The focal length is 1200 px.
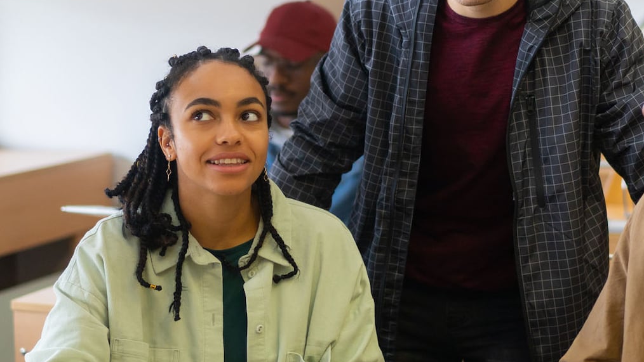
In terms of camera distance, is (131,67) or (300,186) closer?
(300,186)

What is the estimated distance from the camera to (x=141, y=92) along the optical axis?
452 cm

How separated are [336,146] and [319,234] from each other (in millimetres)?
329

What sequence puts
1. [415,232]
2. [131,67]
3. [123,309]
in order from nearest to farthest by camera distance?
1. [123,309]
2. [415,232]
3. [131,67]

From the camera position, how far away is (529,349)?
2225mm

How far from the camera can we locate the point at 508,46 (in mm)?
2216

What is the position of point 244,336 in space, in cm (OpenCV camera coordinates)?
(-12, 25, 193)

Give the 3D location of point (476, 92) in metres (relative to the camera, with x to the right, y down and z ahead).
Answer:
(0.28, -0.16, 2.22)

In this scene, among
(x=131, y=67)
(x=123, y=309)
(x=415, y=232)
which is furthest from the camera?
(x=131, y=67)

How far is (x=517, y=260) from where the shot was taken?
2.19 metres

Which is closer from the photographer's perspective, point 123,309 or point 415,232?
point 123,309

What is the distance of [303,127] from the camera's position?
7.69 ft

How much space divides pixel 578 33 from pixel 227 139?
678 millimetres

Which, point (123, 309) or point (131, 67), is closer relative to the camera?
point (123, 309)

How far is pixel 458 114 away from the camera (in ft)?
7.27

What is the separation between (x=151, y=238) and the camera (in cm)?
197

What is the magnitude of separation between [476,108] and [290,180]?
39 cm

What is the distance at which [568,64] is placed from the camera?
7.13 ft

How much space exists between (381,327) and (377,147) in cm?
34

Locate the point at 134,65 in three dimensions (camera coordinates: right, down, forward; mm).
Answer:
(-700, -431, 4487)

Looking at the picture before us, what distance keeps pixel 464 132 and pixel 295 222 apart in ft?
1.28

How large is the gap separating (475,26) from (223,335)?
0.76 metres

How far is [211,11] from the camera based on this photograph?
14.3 ft
